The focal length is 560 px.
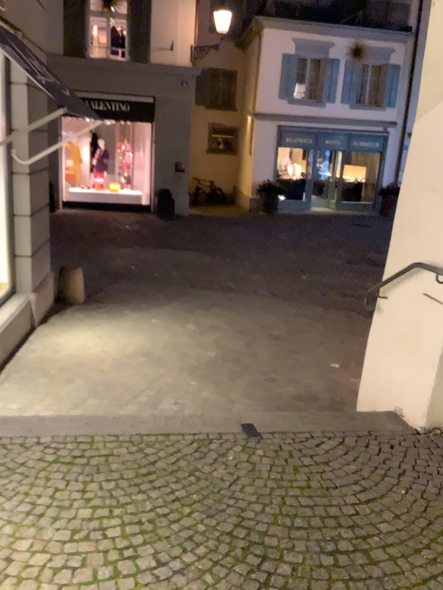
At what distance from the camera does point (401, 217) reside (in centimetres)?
340

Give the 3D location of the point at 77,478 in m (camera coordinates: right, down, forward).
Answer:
(-0.62, 0.78, 2.42)

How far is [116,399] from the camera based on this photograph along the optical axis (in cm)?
415

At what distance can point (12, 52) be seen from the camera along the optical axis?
317cm

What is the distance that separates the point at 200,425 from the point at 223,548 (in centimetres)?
103

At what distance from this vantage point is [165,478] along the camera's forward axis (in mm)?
2465

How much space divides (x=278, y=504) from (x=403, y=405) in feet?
4.18

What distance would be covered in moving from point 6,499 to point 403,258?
97.6 inches

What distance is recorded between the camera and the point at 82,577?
72.1 inches

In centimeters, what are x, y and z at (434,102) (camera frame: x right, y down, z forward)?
(125, -113, 325)

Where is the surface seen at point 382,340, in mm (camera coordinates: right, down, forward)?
(1066, 296, 3714)

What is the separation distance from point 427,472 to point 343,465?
1.24ft

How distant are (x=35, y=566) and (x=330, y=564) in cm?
99

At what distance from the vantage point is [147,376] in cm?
462

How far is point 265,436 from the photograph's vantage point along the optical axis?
2.93 metres

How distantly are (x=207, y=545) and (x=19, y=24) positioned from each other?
4.36 meters

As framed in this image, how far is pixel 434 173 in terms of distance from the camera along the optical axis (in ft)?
10.5

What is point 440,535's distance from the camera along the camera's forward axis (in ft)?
7.08
